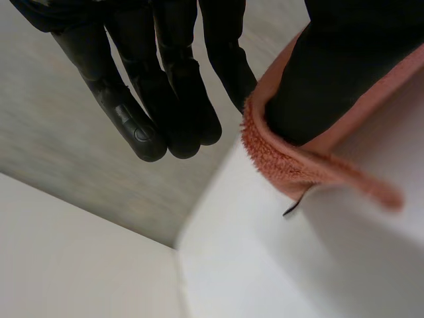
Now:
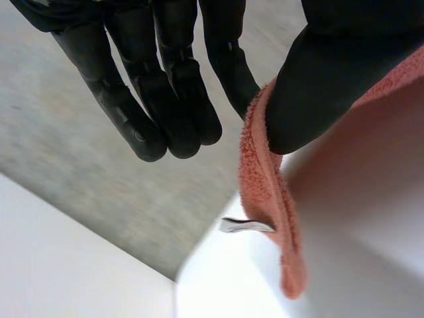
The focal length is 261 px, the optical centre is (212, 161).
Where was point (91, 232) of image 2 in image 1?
[96, 217]
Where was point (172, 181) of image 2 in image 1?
[162, 165]
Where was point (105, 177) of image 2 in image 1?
[102, 168]
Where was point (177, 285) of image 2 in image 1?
[178, 252]
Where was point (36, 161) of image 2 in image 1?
[37, 161]
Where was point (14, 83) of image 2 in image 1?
[5, 91]
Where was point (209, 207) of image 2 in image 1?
[196, 183]
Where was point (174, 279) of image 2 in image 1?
[173, 247]
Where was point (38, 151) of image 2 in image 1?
[37, 151]
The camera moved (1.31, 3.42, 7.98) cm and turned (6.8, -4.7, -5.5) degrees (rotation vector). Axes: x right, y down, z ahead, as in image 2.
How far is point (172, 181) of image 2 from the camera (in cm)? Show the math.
Same point in image 1: (162, 165)
Lens distortion: small
Without the rotation = (162, 165) rotated by (-6.8, 4.7, 5.5) degrees = (182, 192)
Disparity in y = 192 - 181 = 11 px
Pixels from centre = 192 - 161 = 31 px
Depth = (focal length * move down - pixels from centre * move ahead) / disparity = (261 * 3.42 - 31 * 7.98) / 11 = (892.62 - 247.38) / 11 = 645.24 / 11 = 58.7 cm
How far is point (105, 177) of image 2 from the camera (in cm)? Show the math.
Same point in image 1: (102, 168)
Lens distortion: small
Without the rotation = (102, 168) rotated by (-6.8, 4.7, 5.5) degrees = (124, 189)
Disparity in x = 124 - 105 = 19 px
Pixels from centre = 124 - 212 = -88 px
Depth = (focal length * move right - pixels from centre * move ahead) / disparity = (261 * 1.31 - (-88) * 7.98) / 19 = (341.91 - (-702.24)) / 19 = 1044.15 / 19 = 55.0 cm
